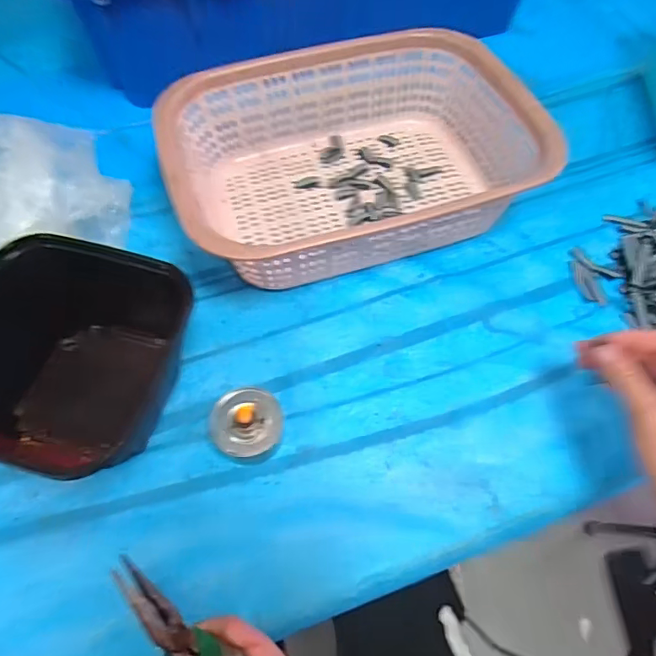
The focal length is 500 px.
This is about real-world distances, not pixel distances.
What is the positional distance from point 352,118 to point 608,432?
0.46 metres

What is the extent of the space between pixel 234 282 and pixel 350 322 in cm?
13.4

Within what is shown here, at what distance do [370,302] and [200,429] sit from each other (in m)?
0.21

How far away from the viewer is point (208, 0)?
23.36 inches

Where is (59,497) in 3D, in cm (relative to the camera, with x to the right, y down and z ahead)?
(-22.7, 14.3, 42.1)

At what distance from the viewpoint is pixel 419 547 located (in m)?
0.41

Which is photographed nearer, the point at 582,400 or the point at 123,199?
the point at 582,400

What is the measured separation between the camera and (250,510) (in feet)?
1.36

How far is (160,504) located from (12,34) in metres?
0.79

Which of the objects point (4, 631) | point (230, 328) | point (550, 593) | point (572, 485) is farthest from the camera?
point (550, 593)

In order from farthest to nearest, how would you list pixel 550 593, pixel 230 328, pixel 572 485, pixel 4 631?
pixel 550 593 > pixel 230 328 > pixel 572 485 > pixel 4 631

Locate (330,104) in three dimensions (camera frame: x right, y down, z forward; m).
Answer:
(0.003, -0.274, 0.613)

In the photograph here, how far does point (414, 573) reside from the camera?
0.41 metres

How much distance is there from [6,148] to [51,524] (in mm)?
346

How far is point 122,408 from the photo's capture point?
0.46m

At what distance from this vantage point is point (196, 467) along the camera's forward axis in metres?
0.43

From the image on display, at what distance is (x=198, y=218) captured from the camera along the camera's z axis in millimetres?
437

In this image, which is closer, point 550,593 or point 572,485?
point 572,485

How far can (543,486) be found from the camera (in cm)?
42.7

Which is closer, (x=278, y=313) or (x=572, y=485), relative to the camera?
(x=572, y=485)

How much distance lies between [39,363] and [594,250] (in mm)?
587

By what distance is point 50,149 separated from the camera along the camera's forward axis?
0.49 metres

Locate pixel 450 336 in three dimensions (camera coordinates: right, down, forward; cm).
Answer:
(12.3, 0.9, 50.1)
